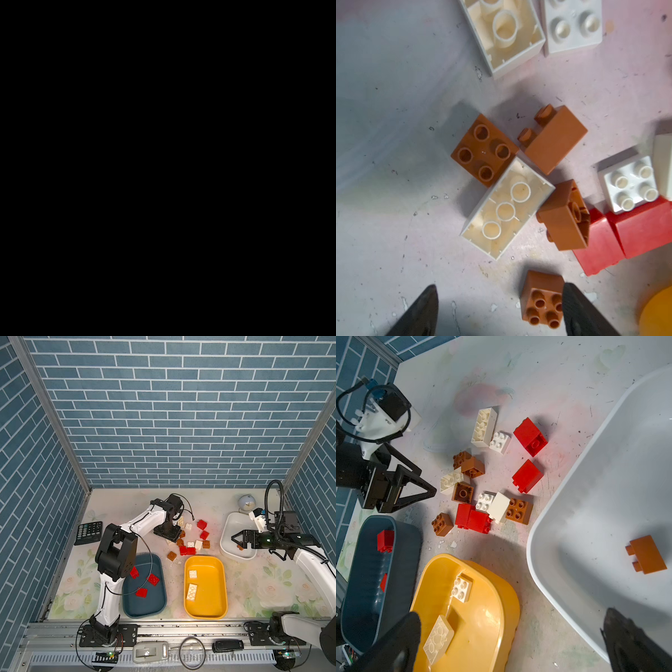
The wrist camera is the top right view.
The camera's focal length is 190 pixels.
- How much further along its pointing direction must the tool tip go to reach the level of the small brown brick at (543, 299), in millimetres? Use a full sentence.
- Depth-wise, along the approach, the small brown brick at (543, 299) lies in front of the fingers by 30 mm.
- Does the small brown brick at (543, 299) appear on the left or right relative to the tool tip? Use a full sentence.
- The small brown brick at (543, 299) lies to the gripper's right.
